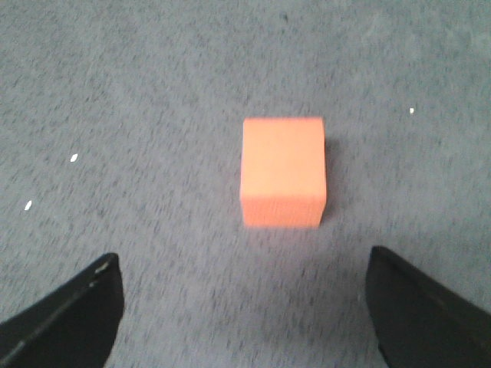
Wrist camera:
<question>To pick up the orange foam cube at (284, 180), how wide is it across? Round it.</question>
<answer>I'd estimate 6 centimetres.</answer>
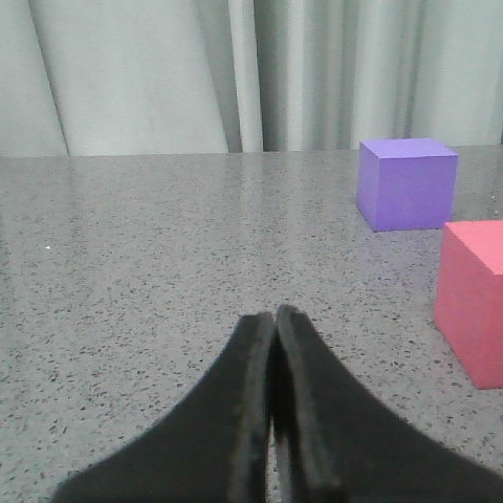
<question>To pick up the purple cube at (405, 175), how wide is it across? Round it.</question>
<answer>I'd estimate 8 centimetres.</answer>
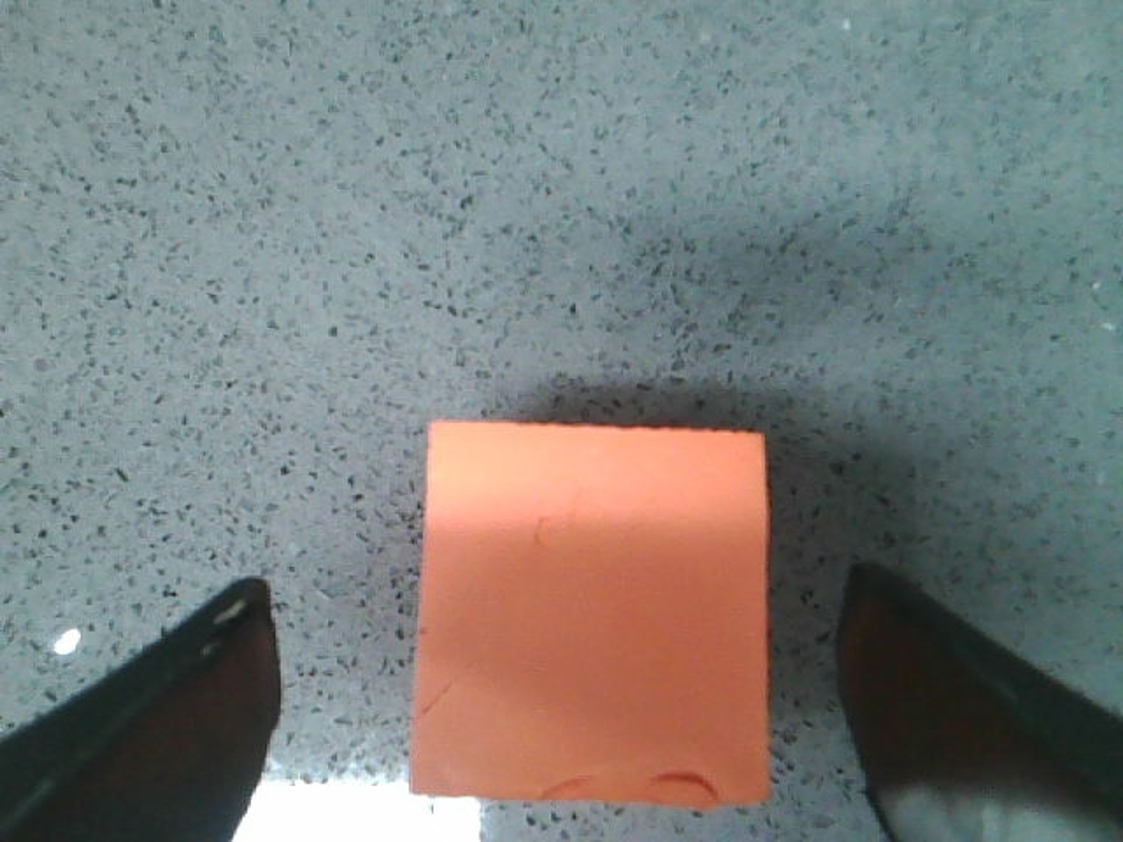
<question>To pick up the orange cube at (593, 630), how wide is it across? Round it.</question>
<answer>I'd estimate 6 centimetres.</answer>
